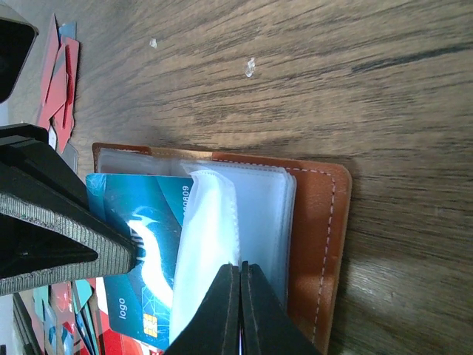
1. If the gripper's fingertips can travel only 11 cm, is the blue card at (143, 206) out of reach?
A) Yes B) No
B
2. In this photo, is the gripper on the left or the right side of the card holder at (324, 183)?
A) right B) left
B
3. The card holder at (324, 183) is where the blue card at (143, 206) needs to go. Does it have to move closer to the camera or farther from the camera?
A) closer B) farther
A
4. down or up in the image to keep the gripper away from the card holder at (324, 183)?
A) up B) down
B
